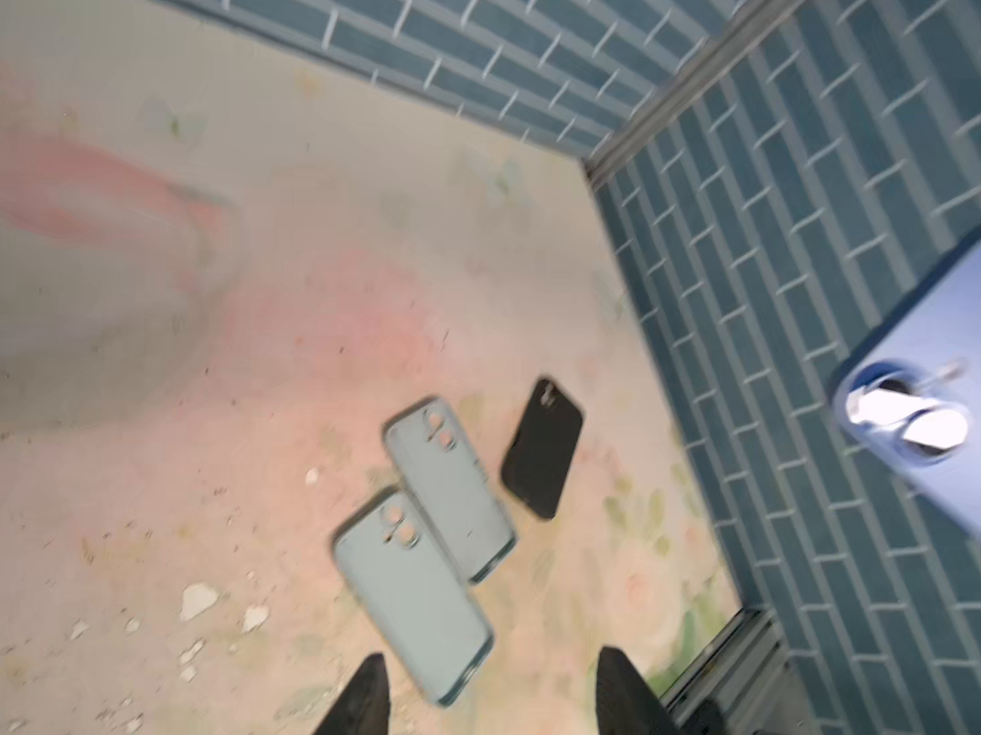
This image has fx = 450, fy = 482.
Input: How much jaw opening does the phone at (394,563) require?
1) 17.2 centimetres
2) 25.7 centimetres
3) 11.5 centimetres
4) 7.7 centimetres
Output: 4)
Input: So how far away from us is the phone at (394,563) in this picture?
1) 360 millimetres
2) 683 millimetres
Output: 1)
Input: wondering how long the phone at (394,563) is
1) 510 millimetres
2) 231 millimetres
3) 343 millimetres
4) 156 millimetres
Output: 4)
